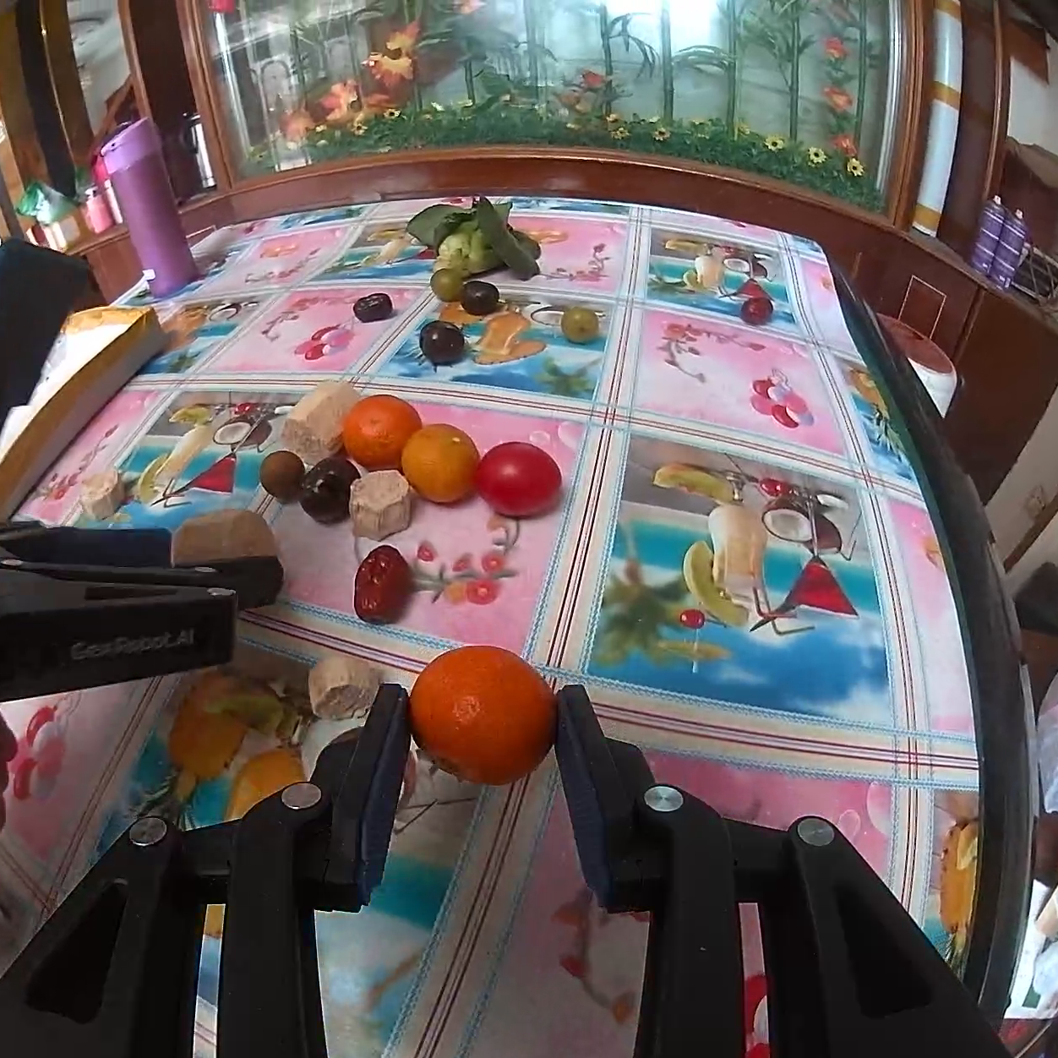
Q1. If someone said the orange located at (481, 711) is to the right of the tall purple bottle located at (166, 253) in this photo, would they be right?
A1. yes

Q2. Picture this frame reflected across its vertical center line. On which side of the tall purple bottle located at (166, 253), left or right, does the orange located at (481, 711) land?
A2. left

